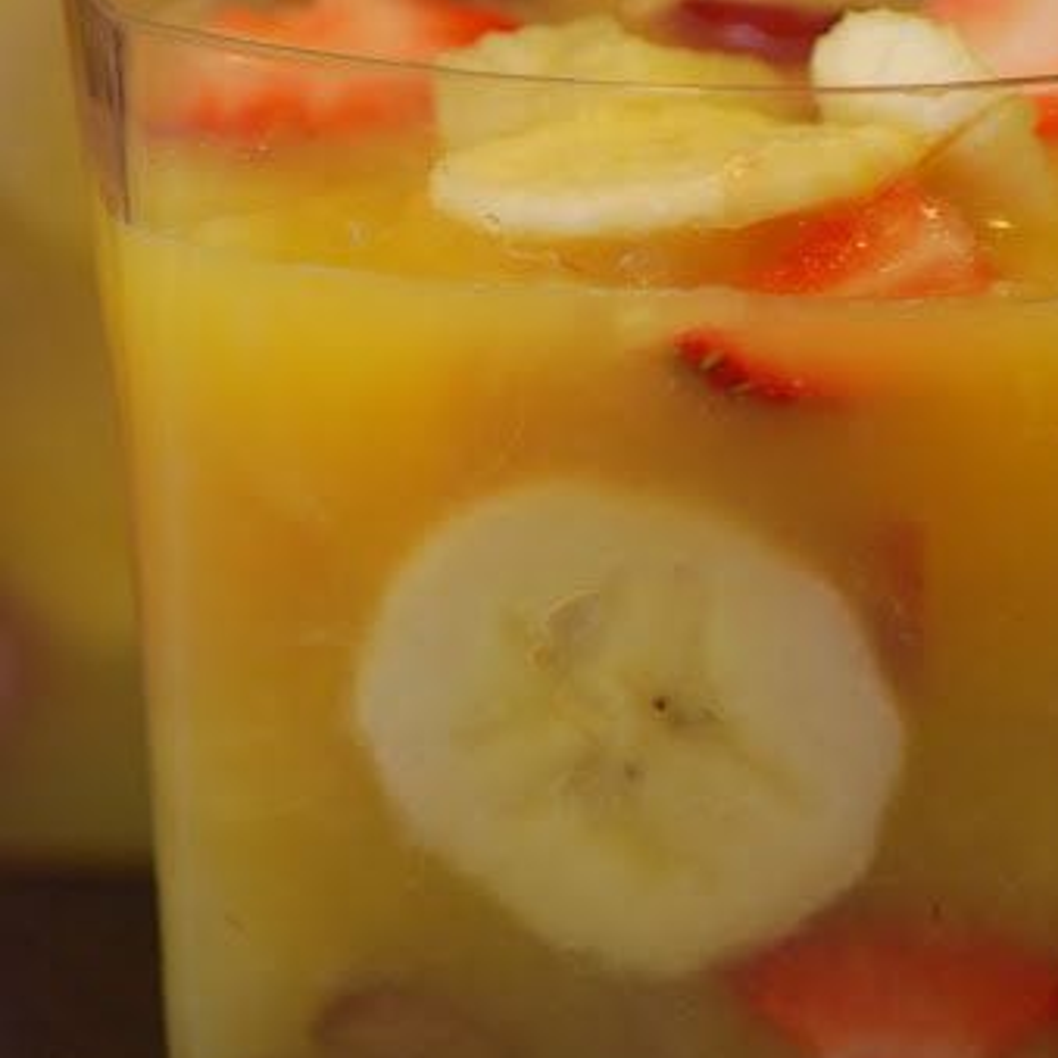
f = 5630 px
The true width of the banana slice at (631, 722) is 1.2 inches.
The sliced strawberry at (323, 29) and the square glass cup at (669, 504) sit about 1.6 inches from each other.
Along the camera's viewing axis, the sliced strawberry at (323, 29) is 12.9 inches out.
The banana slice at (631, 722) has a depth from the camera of 12.2 inches.
